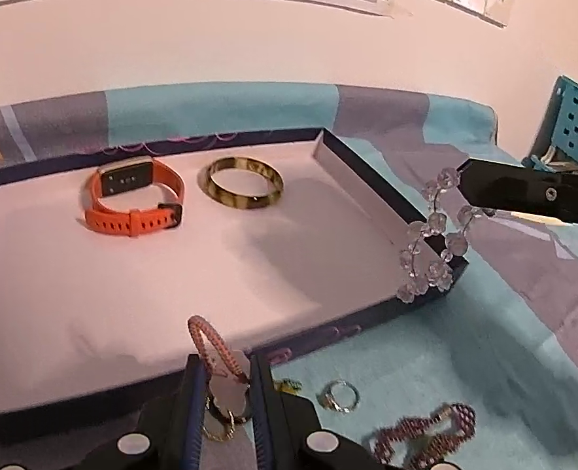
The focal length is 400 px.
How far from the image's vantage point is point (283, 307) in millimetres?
233

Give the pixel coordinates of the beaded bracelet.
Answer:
(424, 431)

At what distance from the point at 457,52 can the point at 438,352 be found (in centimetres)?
47.3

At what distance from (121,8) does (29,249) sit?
0.707 feet

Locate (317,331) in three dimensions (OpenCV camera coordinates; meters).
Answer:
(0.015, 0.047, 0.193)

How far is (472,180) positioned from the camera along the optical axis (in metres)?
0.157

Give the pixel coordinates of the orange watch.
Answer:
(133,201)

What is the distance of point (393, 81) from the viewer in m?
0.494

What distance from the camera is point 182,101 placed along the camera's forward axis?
348 mm

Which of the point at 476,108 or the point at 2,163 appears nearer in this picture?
the point at 2,163

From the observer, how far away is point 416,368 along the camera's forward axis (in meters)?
0.223

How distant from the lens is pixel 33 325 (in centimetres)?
17.5

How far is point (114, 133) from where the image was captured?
325 millimetres

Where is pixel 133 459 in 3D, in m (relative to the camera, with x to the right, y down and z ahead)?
(-0.029, 0.044, 0.066)

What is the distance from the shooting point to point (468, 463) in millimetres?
180

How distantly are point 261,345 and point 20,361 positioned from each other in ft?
0.394

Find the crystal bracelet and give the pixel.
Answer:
[433, 239]

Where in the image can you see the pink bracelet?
[206, 332]

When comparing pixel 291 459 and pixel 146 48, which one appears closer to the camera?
pixel 291 459

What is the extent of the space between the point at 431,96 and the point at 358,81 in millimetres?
142

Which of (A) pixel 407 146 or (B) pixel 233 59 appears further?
(A) pixel 407 146
